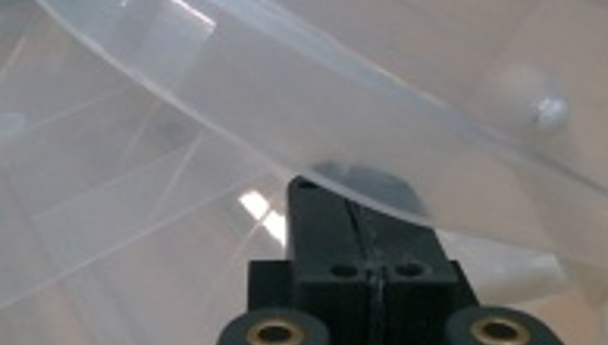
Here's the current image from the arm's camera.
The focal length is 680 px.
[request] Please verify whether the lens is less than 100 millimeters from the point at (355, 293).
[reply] yes
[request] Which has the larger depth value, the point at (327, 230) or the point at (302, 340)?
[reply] point at (327, 230)
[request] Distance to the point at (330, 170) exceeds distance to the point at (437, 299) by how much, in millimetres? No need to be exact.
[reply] 30
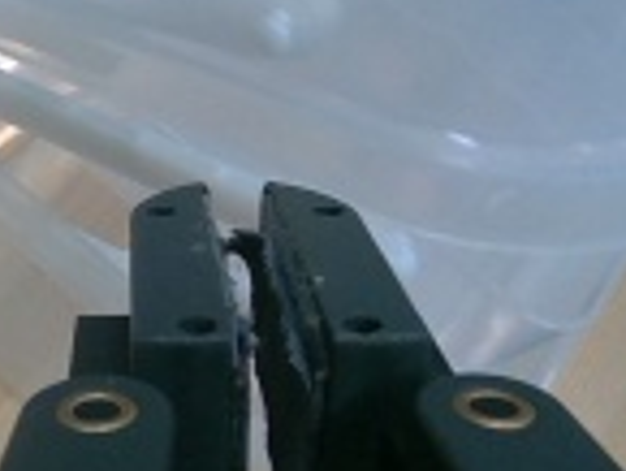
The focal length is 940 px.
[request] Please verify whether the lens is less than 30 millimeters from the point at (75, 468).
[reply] no
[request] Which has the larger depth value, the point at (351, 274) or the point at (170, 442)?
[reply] point at (351, 274)
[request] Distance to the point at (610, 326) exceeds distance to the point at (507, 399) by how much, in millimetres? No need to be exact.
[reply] 271
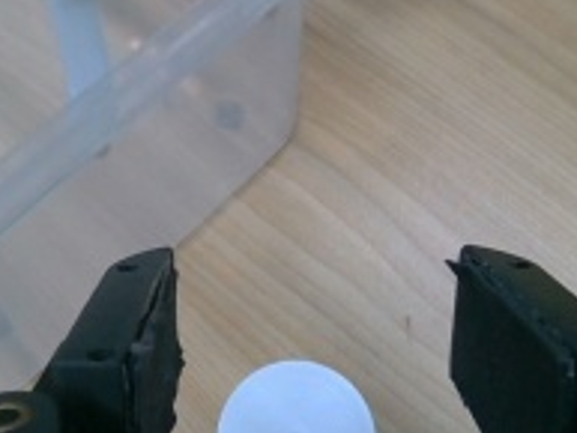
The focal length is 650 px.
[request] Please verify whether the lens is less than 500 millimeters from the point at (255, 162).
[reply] yes
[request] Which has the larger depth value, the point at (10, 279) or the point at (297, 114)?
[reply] point at (297, 114)
